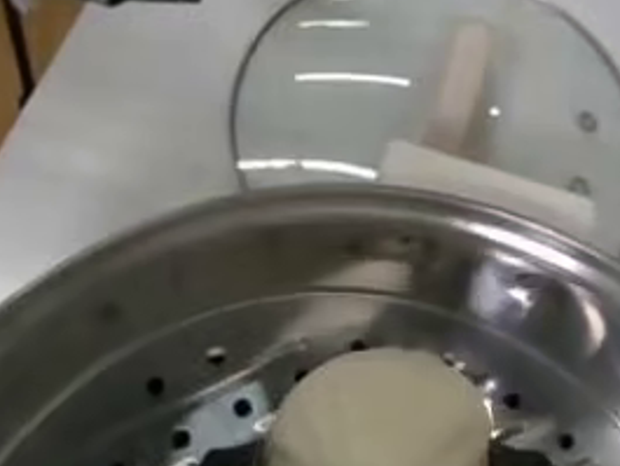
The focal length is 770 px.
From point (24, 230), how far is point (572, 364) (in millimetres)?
340

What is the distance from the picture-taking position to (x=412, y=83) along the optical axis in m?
0.536

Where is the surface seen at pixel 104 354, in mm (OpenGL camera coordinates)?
(-74, -44, -277)

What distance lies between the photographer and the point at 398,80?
0.536 meters

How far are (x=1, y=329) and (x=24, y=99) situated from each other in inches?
49.81

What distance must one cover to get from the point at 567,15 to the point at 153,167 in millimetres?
321

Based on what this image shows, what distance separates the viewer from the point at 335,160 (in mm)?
503

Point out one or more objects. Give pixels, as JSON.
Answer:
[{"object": "baozi", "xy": [375, 420]}]

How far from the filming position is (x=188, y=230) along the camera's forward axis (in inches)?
9.22

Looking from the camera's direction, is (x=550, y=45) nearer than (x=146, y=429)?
No

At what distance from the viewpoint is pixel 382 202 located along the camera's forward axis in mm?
244

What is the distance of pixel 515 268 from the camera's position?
25.1 cm

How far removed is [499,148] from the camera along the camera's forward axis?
0.521 m

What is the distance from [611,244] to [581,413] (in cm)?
24.0

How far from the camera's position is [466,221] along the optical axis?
0.245 metres

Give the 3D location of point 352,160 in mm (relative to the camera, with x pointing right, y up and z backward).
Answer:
(28, 47, -505)

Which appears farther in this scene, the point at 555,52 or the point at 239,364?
the point at 555,52

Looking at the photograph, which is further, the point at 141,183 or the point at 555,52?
the point at 555,52
